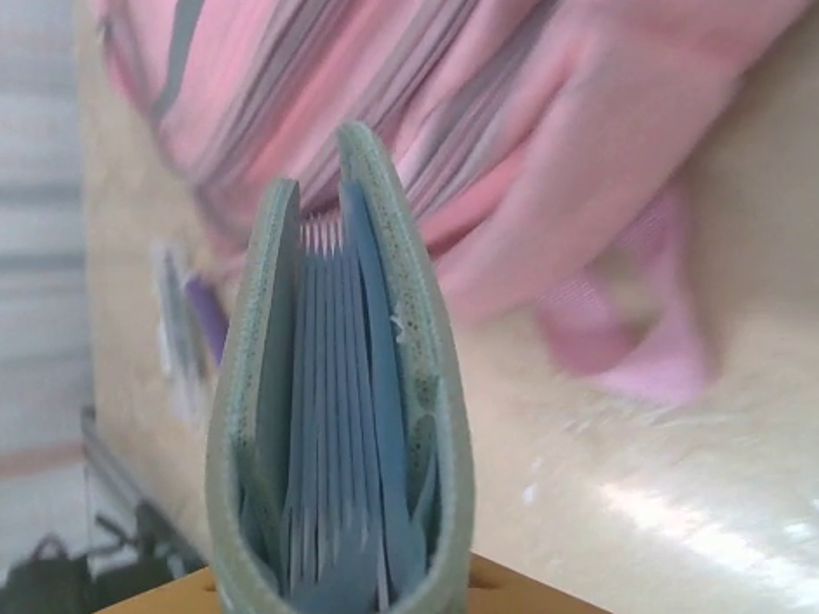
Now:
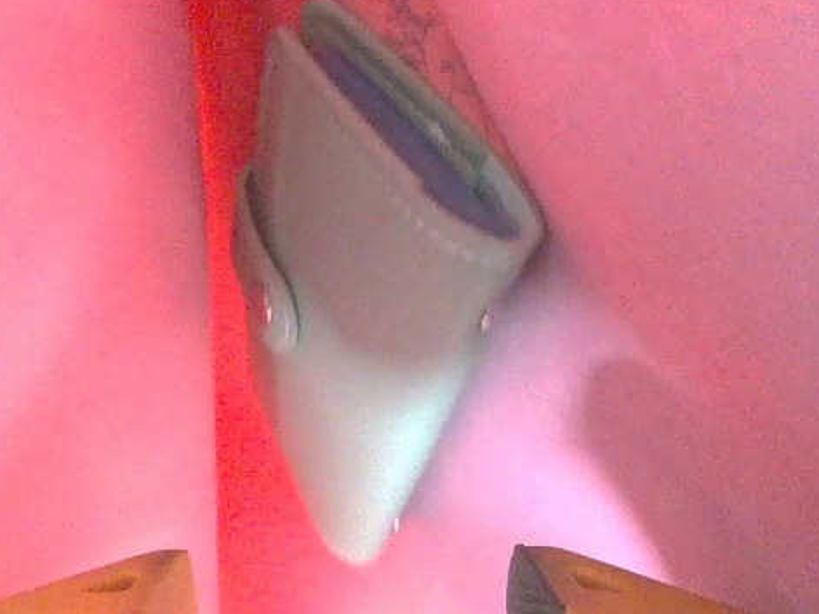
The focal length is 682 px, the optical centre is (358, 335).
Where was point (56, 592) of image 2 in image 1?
on the gripper
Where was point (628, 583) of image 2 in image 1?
on the gripper
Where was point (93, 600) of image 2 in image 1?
on the gripper
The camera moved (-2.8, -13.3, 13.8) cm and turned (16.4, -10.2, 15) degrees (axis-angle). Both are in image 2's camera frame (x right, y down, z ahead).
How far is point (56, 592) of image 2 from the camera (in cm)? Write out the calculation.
In image 1: it moves with the camera, so can't triangulate
Depth by eye ≈ 7.7 cm
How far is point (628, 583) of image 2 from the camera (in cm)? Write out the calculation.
In image 1: it moves with the camera, so can't triangulate
Depth by eye ≈ 7.9 cm
